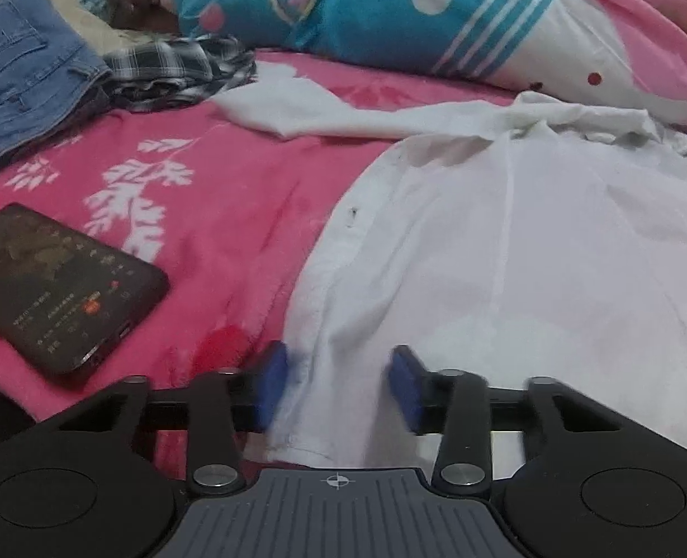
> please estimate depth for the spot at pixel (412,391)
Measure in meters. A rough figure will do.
0.10
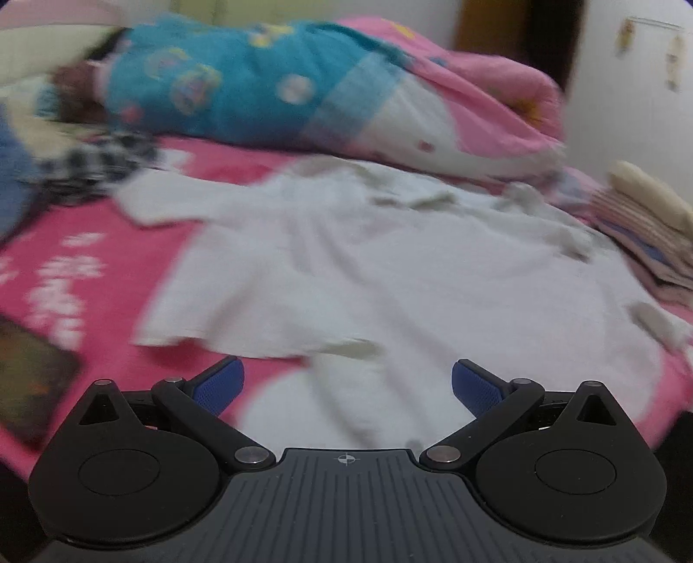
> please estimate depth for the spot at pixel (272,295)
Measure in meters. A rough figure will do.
0.24
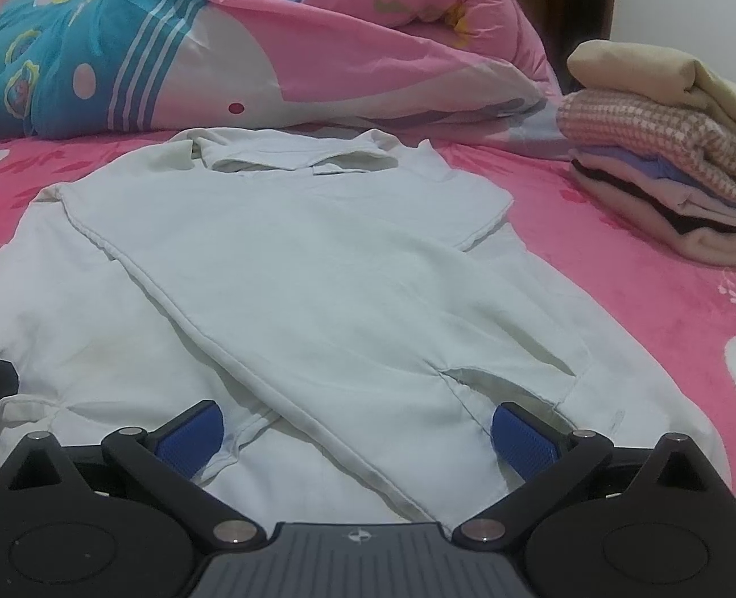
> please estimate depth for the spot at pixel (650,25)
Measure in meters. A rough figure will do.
1.19
